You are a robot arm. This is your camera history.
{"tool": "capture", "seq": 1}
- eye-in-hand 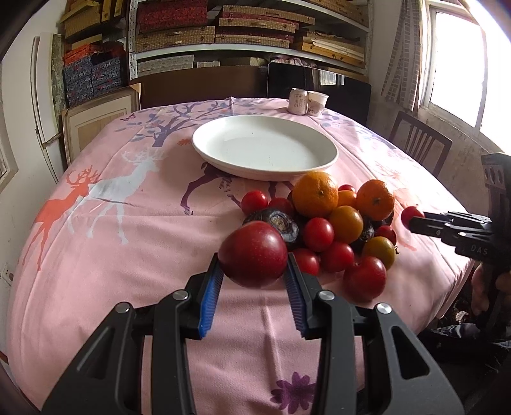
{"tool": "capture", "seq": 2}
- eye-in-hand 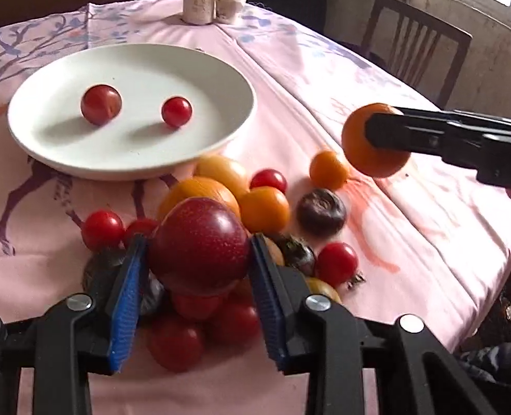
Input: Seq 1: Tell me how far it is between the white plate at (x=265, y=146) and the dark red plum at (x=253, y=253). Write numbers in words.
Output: twelve inches
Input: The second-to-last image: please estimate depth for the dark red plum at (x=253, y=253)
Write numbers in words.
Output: four inches
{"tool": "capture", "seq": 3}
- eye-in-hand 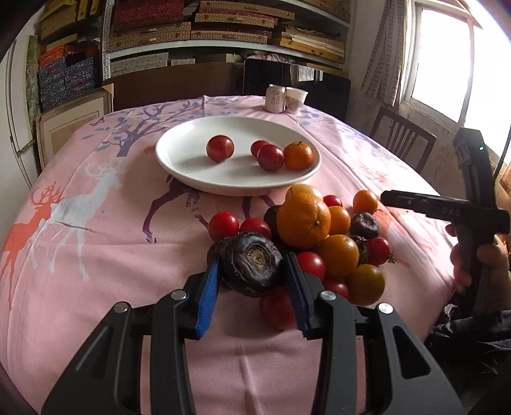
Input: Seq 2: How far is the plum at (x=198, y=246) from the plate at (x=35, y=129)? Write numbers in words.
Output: ten inches
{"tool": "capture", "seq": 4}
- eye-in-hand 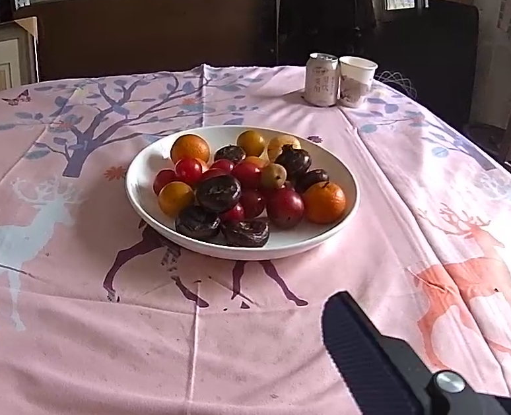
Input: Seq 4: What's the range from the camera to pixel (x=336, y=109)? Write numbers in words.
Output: twenty-nine inches
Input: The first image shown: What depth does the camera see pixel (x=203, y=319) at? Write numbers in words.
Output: three inches
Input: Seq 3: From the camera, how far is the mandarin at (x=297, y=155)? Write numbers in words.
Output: eleven inches
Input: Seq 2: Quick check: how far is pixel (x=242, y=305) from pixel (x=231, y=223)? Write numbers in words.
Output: three inches
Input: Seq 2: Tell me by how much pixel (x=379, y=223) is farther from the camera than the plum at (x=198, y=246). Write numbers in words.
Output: six inches
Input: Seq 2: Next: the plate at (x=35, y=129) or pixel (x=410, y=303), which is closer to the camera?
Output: pixel (x=410, y=303)
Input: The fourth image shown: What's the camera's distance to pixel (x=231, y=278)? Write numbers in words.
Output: fourteen inches
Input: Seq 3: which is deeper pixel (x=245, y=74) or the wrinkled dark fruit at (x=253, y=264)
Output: pixel (x=245, y=74)
